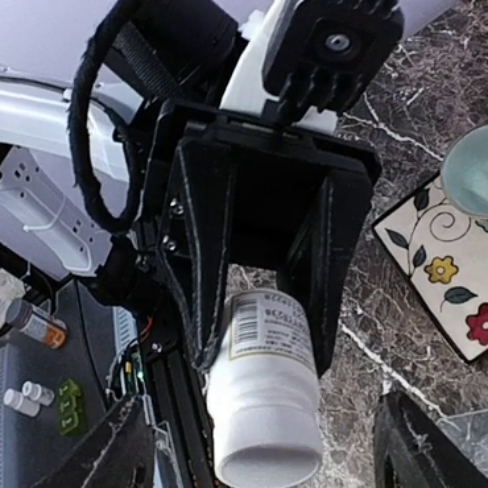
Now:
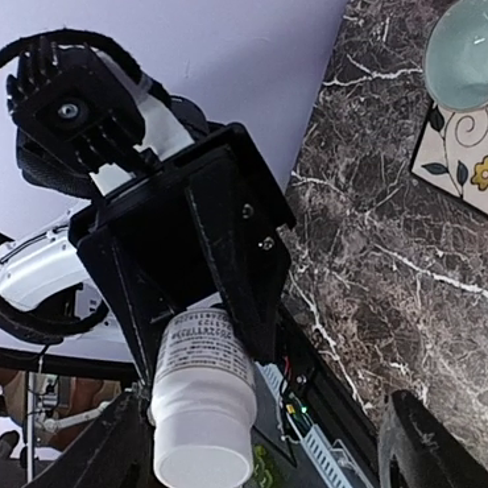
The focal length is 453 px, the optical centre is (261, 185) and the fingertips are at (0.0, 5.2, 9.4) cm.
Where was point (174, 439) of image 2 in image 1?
[277, 434]
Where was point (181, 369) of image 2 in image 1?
[282, 356]
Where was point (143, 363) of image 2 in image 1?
[212, 315]
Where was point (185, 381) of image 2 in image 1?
[286, 373]
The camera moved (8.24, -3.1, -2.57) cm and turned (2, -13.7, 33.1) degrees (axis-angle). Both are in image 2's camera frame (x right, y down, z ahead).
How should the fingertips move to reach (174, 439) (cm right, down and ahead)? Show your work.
In image 1: (277, 434)
Lens distortion: too large to triangulate
Estimated depth ≈ 11.0 cm
Right of the camera ≈ -2.4 cm
Down from the camera ≈ 7.0 cm
Offset = (right, down, depth) - fingertips = (-2.4, 7.0, 11.0) - (0.0, 5.2, 9.4) = (-2.4, 1.8, 1.6) cm
Between the fingers? no
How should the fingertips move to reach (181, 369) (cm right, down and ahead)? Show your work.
In image 1: (282, 356)
Lens distortion: large, but it mostly cancels out here
Without the rotation = (282, 356) rotated by (-2, 13.7, -33.1) degrees = (493, 311)
Shift in x = 493 - 181 = 312 px
Pixels from centre = 493 - 261 = 232 px
Depth = (focal length × move right - pixels from centre × move ahead) / shift = (453 × 8.24 - 232 × (-2.57)) / 312 = (3732.72 - (-596.24)) / 312 = 4328.96 / 312 = 13.9 cm
Right of the camera ≈ -2.6 cm
Down from the camera ≈ 6.1 cm
Offset = (right, down, depth) - fingertips = (-2.6, 6.1, 13.9) - (0.0, 5.2, 9.4) = (-2.6, 0.9, 4.5) cm
Between the fingers? no
